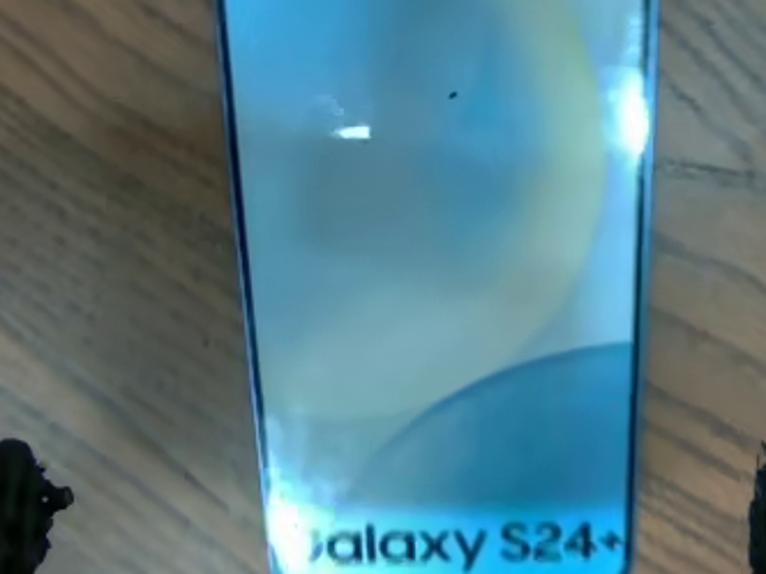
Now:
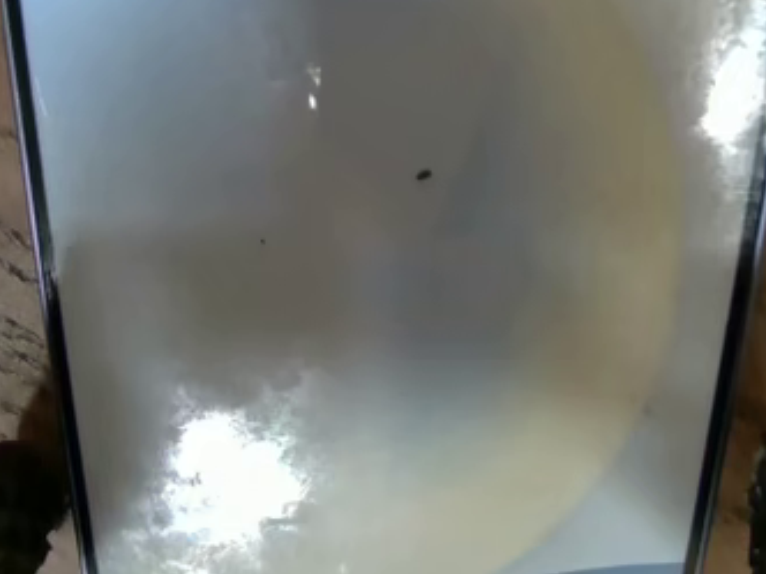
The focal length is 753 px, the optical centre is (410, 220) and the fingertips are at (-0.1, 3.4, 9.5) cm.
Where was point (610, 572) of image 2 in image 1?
[585, 350]
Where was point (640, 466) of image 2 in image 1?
[592, 285]
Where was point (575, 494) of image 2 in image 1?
[552, 305]
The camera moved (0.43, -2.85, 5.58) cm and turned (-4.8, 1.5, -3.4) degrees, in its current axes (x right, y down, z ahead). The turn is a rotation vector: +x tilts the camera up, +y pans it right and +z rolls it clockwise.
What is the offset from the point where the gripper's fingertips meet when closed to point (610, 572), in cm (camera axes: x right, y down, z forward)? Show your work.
Match in image 1: (585, 350)
Lens distortion: small
With the camera's turn undone = (585, 350) rotated by (4.8, -1.5, 3.4) degrees = (556, 295)
Parallax in y = 295 − 572 = -277 px
Pixels from centre = 295 − 220 = 75 px
Depth = (focal length × move down − pixels from centre × move ahead) ÷ parallax = (753 × (-2.85) − 75 × 5.58) ÷ (-277) = (-2146.05 − 418.5) ÷ (-277) = -2564.55 ÷ (-277) = 9.3 cm
Right of the camera = (x − centre x) × depth ÷ focal length = (610 − 410) × 9.3 ÷ 753 = 2.5 cm
Down from the camera = (y − centre y) × depth ÷ focal length = (572 − 220) × 9.3 ÷ 753 = 4.3 cm
Offset = (right, down, depth) − fingertips = (2.5, 4.3, 9.3) − (-0.1, 3.4, 9.5) = (2.6, 0.9, -0.2) cm
Would the fingertips close on that exact spot? maybe
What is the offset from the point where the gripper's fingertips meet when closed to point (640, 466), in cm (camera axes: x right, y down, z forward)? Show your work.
Match in image 1: (592, 285)
Lens distortion: small
With the camera's turn undone = (592, 285) rotated by (4.8, -1.5, 3.4) degrees = (568, 232)
Parallax in y = 232 − 466 = -234 px
Pixels from centre = 232 − 220 = 12 px
Depth = (focal length × move down − pixels from centre × move ahead) ÷ parallax = (753 × (-2.85) − 12 × 5.58) ÷ (-234) = (-2146.05 − 66.96) ÷ (-234) = -2213.01 ÷ (-234) = 9.5 cm
Right of the camera = (x − centre x) × depth ÷ focal length = (640 − 410) × 9.5 ÷ 753 = 2.9 cm
Down from the camera = (y − centre y) × depth ÷ focal length = (466 − 220) × 9.5 ÷ 753 = 3.1 cm
Offset = (right, down, depth) − fingertips = (2.9, 3.1, 9.5) − (-0.1, 3.4, 9.5) = (3.0, -0.3, 0.0) cm
Would the fingertips close on that exact spot? maybe
